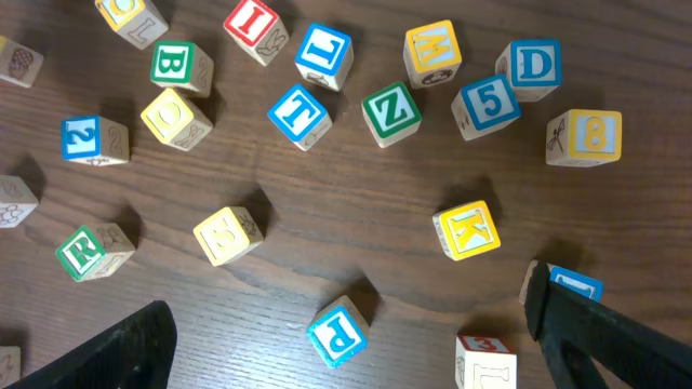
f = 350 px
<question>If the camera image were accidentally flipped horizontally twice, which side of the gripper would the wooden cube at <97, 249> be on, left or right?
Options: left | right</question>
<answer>left</answer>
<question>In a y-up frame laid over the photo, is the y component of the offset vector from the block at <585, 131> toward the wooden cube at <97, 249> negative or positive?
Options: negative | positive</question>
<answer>negative</answer>
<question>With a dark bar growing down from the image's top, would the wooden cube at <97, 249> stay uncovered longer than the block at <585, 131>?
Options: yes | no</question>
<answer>yes</answer>
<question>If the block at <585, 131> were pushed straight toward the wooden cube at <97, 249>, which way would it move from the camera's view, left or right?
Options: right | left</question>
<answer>left</answer>
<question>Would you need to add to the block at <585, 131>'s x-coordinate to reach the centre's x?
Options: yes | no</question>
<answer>no</answer>
